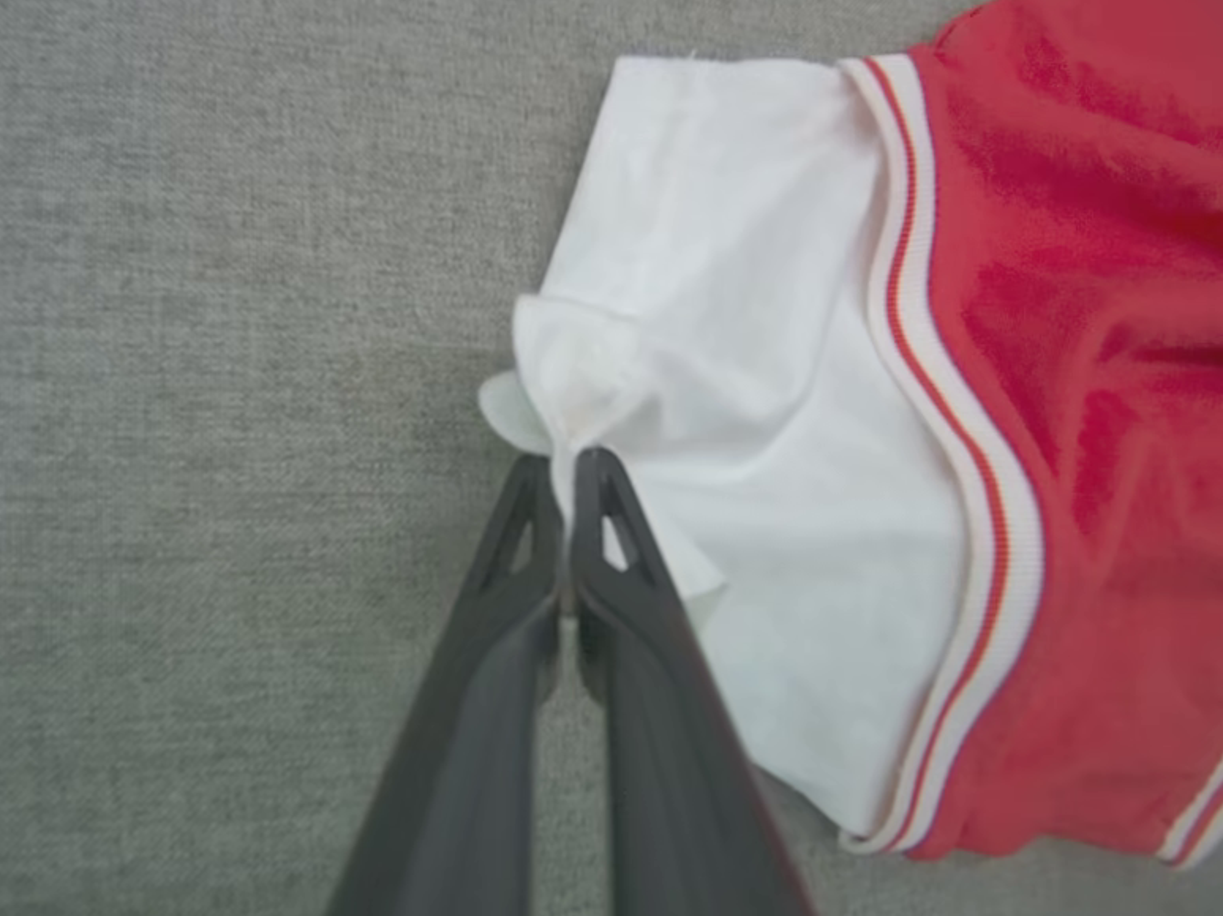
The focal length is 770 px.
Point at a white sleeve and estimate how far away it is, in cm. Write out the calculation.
Pixel: (730, 354)
Opposite edges: (632, 57), (798, 792)
Apparent span = √((798 - 632)² + (792 - 57)²) = 754 px
Real span ≈ 14.2 cm
Depth = focal length × real span / apparent span = 770 × 14.2 / 754 = 14.5 cm
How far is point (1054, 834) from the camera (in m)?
0.156
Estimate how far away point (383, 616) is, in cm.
12.2
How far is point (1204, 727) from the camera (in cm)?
16.7
